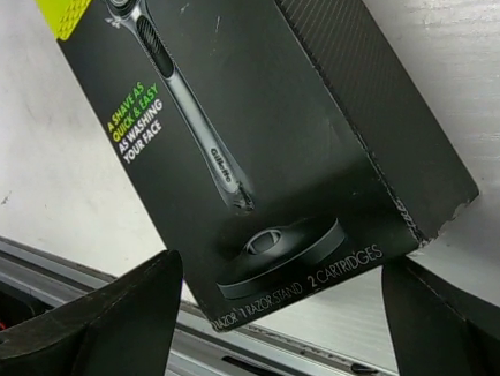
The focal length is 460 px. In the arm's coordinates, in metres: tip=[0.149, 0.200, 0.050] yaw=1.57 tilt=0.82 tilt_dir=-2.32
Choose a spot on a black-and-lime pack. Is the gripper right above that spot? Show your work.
Black-and-lime pack: at (288, 159)
Going straight down, the gripper lands at: (273, 255)
Offset right in the picture ≈ 0.010 m
Offset up in the picture ≈ 0.035 m
Picture right, in the arm's axes = (cos(yaw), sin(yaw)) = (cos(1.57), sin(1.57)) = (0.001, 1.000)
Picture up, in the arm's axes = (-sin(yaw), cos(yaw)) = (-1.000, 0.001)
Move = offset right × picture right + offset up × picture up = 0.010 × (0.001, 1.000) + 0.035 × (-1.000, 0.001) = (-0.035, 0.010) m
Goal = tip + move = (0.149, 0.200) + (-0.035, 0.010) = (0.114, 0.210) m
Distance to move = √((-0.035)² + 0.010²) = 0.036 m
Lined up (within 0.02 m)? 0.036 ≥ 0.02, so no
